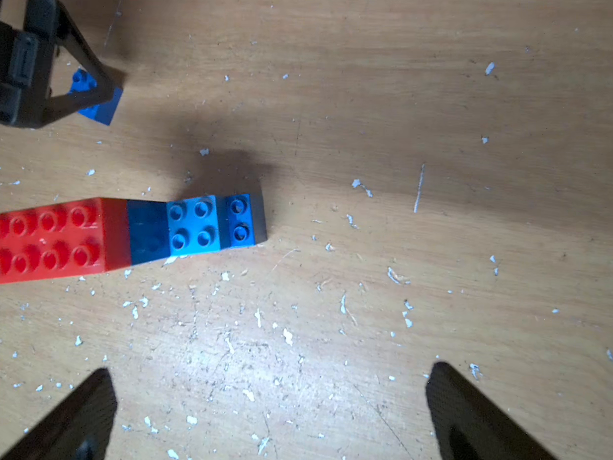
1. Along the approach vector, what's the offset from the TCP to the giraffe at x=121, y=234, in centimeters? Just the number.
7
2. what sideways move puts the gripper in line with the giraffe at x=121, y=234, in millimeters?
68 to the left
